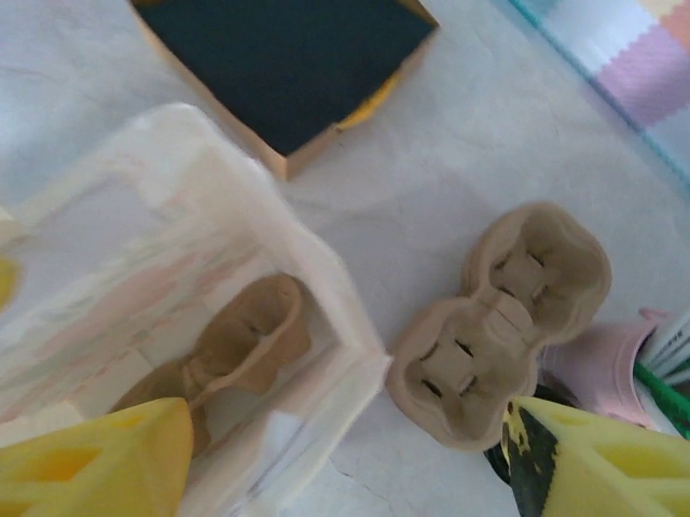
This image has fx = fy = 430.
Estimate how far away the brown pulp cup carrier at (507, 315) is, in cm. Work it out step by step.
Physical size ≈ 21.3 cm
Edges: (419, 426), (579, 226)
Apparent size = sqrt((579 - 419)^2 + (426 - 226)^2) = 256 px
Distance = focal length * physical size / apparent size = 430 * 21.3 / 256 = 35.8 cm
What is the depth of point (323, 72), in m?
0.399
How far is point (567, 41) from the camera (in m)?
0.488
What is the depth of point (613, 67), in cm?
46.9
